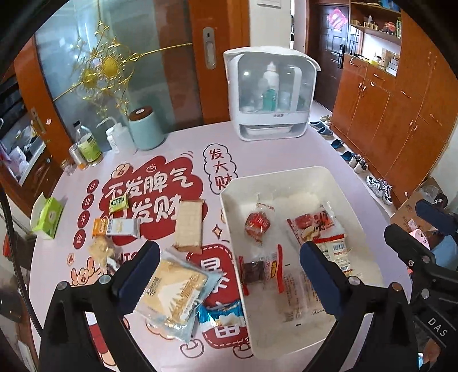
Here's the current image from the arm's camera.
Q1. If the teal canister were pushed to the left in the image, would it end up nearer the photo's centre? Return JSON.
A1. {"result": "no"}

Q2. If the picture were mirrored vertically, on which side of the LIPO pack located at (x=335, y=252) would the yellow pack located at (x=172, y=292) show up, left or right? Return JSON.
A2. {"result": "left"}

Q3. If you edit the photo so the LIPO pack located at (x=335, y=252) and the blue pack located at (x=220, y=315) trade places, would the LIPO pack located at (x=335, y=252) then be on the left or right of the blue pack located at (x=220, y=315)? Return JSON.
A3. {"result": "left"}

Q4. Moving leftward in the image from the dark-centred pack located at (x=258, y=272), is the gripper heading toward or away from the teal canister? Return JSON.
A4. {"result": "toward"}

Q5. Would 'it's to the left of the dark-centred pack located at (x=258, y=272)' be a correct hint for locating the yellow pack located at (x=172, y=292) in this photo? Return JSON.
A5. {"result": "yes"}

